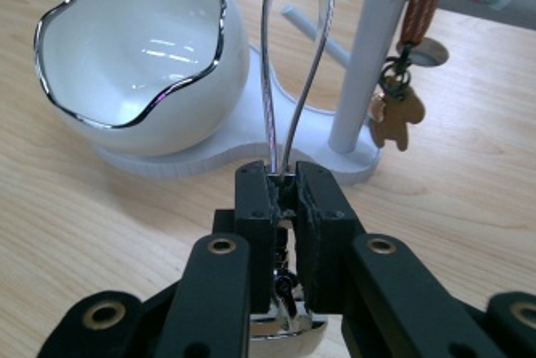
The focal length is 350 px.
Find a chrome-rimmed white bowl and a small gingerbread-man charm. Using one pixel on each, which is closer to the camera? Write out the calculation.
Chrome-rimmed white bowl: pixel (142, 39), depth ≈ 26.2 cm
Small gingerbread-man charm: pixel (403, 112), depth ≈ 21.1 cm
Compare the depths: 21.1 < 26.2
Answer: small gingerbread-man charm
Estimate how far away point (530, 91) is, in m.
0.306
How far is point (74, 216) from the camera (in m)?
0.240
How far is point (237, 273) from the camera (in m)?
0.064
